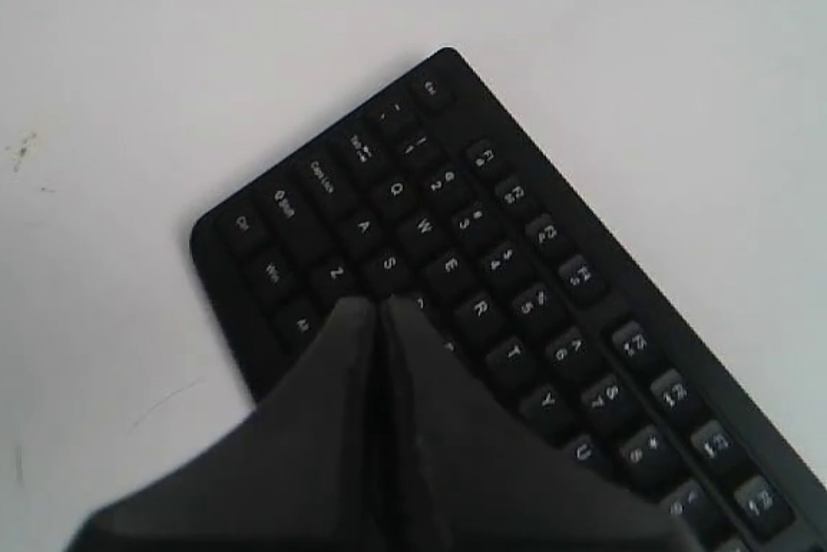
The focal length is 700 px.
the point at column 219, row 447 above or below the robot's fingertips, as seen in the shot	Below.
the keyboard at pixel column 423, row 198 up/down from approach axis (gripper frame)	Down 2.7 cm.
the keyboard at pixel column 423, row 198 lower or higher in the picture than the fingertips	Higher.
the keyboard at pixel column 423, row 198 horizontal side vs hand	Right.
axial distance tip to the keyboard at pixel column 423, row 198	15.8 cm.
